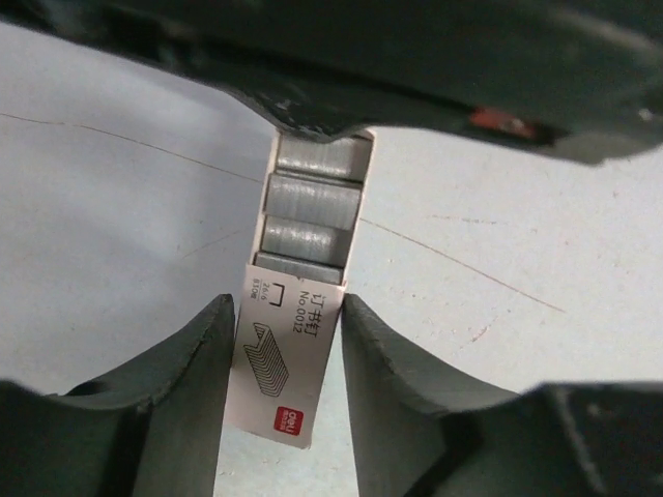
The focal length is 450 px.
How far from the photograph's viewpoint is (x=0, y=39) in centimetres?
17.4

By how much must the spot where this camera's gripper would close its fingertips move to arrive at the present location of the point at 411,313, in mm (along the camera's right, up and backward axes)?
(42, -4, -7)

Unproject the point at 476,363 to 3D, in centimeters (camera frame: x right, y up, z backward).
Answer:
(4.8, -3.9, -15.4)

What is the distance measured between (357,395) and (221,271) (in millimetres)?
80

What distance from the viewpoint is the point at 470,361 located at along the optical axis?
0.15 meters

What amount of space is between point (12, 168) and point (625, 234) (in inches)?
9.02

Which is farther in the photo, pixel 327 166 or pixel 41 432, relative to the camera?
pixel 327 166

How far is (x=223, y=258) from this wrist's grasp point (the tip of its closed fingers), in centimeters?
3.3

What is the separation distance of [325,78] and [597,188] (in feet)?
0.46

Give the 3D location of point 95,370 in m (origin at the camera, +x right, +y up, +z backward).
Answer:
(-0.095, -0.049, -0.171)

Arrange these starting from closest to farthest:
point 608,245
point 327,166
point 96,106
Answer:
point 327,166
point 608,245
point 96,106

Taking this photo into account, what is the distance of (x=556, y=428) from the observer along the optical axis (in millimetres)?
35

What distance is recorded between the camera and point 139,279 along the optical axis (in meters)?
0.17

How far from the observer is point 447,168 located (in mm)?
154

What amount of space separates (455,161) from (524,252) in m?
0.04

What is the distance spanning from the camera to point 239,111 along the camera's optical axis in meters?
0.16

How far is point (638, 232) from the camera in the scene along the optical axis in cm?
14.7

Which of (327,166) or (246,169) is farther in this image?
(246,169)

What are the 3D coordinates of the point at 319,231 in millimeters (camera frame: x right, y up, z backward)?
(-4, 5, -130)

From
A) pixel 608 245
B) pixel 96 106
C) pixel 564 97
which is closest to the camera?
pixel 564 97

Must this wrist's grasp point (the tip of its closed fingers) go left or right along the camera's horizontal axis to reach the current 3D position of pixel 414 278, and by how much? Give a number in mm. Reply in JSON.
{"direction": "right", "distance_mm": 43}

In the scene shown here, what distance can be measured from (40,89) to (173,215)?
0.08 meters

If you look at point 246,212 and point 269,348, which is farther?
point 246,212

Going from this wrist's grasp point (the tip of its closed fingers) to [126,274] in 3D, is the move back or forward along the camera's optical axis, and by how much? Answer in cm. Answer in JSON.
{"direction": "forward", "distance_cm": 2.0}

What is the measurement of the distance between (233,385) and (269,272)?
0.122 ft

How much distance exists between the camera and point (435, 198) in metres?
0.15

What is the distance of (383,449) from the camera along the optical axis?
0.08m
